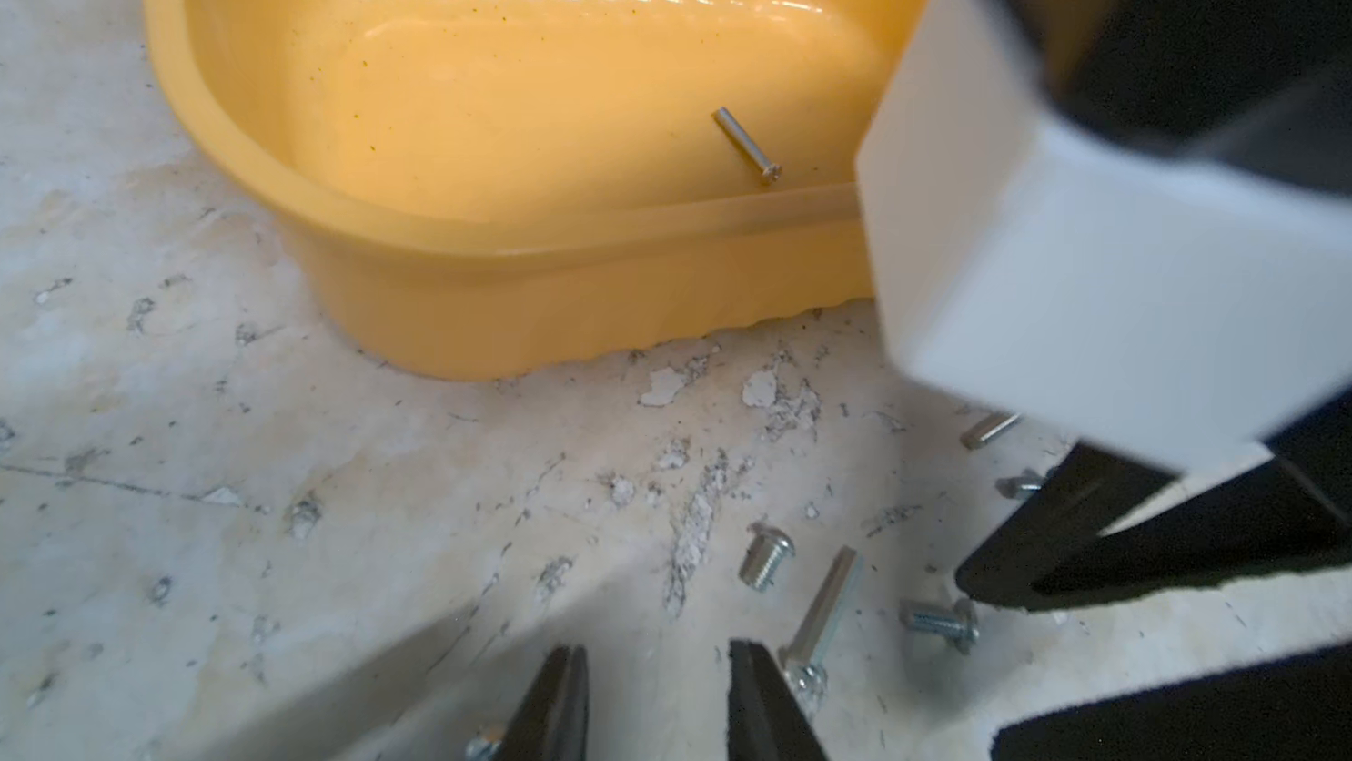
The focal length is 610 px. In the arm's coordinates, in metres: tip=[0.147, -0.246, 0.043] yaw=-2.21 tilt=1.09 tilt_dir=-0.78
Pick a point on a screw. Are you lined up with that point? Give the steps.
Screw: pixel (771, 545)
Where the gripper would land, going straight down: (623, 695)
Gap right in the image ≈ 0.034 m
Gap up in the image ≈ 0.029 m
Image right, in the arm's axes = (cos(yaw), sin(yaw)) = (cos(-2.21), sin(-2.21)) = (-0.597, -0.803)
Image up, in the arm's axes = (-sin(yaw), cos(yaw)) = (0.803, -0.597)
Move = gap right × image right + gap up × image up = 0.034 × (-0.597, -0.803) + 0.029 × (0.803, -0.597) = (0.003, -0.045) m
Goal = tip + move = (0.147, -0.246) + (0.003, -0.045) = (0.150, -0.291) m
Distance to move = √(0.003² + (-0.045)²) = 0.045 m
Lined up (within 0.02 m)? 0.045 ≥ 0.02, so no
